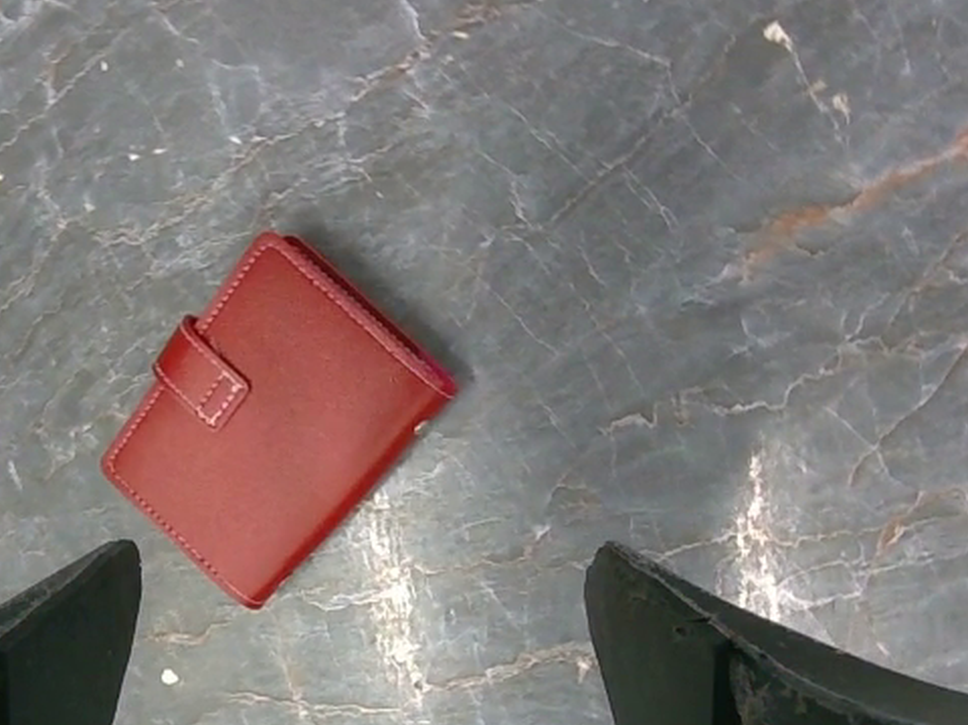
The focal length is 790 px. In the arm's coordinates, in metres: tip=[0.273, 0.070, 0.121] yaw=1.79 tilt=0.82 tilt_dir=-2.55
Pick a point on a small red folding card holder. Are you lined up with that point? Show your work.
Small red folding card holder: at (289, 394)
Spot straight below the gripper: (487, 477)
Error right in the image ≈ -0.058 m
Error up in the image ≈ 0.027 m
Image right, in the arm's axes = (cos(yaw), sin(yaw)) = (cos(1.79), sin(1.79)) = (-0.217, 0.976)
Image up, in the arm's axes = (-sin(yaw), cos(yaw)) = (-0.976, -0.217)
Move = error right * image right + error up * image up = -0.058 * (-0.217, 0.976) + 0.027 * (-0.976, -0.217) = (-0.014, -0.062) m
New position = tip + move = (0.273, 0.070) + (-0.014, -0.062) = (0.259, 0.008) m
Length of the move = sqrt((-0.014)^2 + (-0.062)^2) = 0.064 m
Lined up (within 0.02 m)? 0.064 >= 0.02, so no
